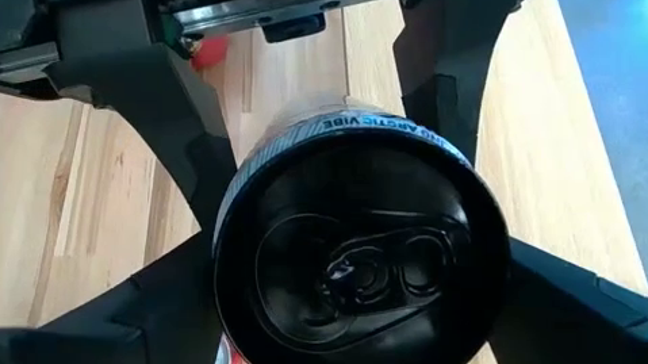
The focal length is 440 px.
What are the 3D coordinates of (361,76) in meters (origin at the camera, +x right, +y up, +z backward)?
(0.030, 0.085, -0.349)

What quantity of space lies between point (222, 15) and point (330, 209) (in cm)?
7.1

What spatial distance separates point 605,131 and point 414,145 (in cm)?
173.2

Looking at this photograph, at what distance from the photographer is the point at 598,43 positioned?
1656 mm

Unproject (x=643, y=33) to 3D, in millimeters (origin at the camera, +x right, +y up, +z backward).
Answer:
(1245, 582, -1692)

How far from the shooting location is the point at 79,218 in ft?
1.444

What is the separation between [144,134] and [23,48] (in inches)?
1.30

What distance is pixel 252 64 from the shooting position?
519 mm

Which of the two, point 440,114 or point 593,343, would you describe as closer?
point 593,343

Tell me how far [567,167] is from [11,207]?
51.5 centimetres

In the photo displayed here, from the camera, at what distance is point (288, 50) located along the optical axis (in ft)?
1.738

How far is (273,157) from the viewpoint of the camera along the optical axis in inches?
3.01

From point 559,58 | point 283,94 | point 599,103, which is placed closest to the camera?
point 559,58

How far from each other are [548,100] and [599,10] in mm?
1762

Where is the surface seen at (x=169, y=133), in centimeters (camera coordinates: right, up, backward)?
(-3.9, 1.2, -11.1)

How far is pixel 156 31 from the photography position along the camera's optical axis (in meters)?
0.106

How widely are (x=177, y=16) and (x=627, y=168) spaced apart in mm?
1713

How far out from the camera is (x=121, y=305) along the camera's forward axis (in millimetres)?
64

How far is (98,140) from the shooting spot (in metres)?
0.472

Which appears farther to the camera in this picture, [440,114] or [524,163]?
[524,163]

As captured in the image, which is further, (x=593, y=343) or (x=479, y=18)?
(x=479, y=18)

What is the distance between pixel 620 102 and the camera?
5.132ft

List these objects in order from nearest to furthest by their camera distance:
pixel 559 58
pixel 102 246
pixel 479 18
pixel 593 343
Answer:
pixel 593 343 → pixel 479 18 → pixel 559 58 → pixel 102 246
